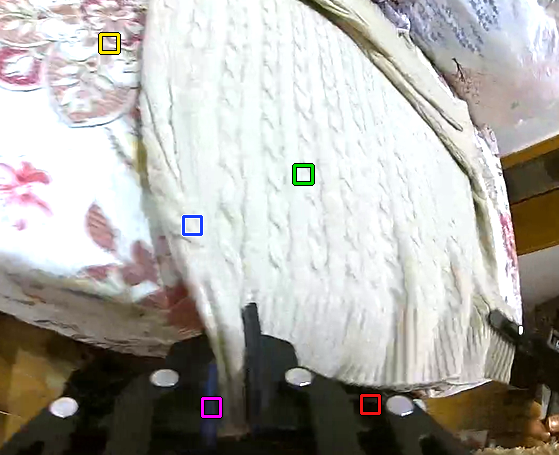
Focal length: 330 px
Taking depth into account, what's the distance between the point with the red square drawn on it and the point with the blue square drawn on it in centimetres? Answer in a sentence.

A string stretched from the point with the red square drawn on it to the point with the blue square drawn on it would measure 7.4 cm.

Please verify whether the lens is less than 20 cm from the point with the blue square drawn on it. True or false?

true

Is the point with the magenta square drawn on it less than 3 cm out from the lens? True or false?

false

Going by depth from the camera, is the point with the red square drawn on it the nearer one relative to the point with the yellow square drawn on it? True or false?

true

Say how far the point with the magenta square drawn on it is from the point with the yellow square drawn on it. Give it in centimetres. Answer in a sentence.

The point with the magenta square drawn on it and the point with the yellow square drawn on it sit about 13.3 cm from each other.

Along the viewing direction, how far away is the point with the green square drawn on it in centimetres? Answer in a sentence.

From the lens, the point with the green square drawn on it is about 15.5 cm away.

